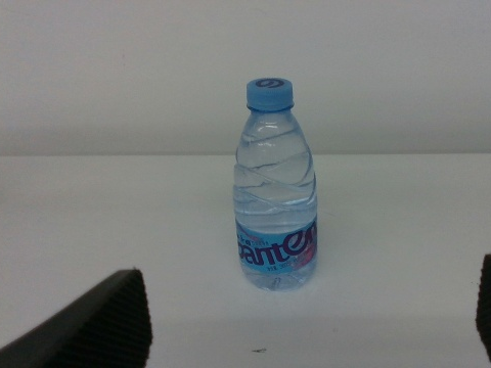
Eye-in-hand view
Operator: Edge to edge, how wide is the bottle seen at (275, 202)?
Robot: 0.058 m wide.
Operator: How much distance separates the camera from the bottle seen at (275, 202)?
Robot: About 0.318 m from the camera.
